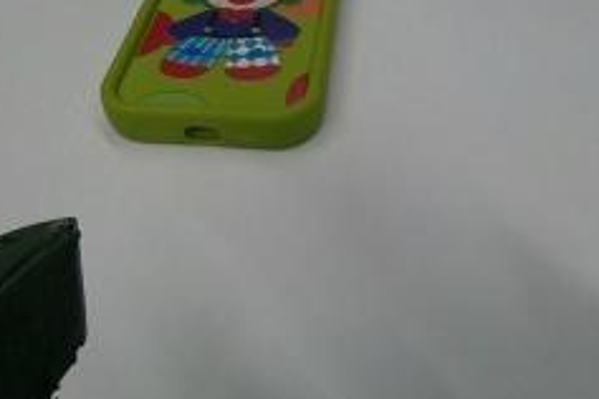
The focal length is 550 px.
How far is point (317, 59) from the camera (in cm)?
18.8
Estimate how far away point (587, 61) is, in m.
0.196
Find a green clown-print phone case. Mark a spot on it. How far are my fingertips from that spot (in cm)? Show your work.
Where the fingertips would meet: at (338, 226), depth ≈ 11.2 cm
Green clown-print phone case: at (218, 69), depth ≈ 18.8 cm
Forward = object depth − fingertip depth = 18.8 − 11.2 = 7.6 cm
Right of the fingertips ≈ -3.5 cm
Down from the fingertips ≈ -4.9 cm
Straight-line distance = √(forward² + right² + down²) = √(7.6² + (-3.5)² + (-4.9)²) = 9.7 cm
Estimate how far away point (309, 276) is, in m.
0.152
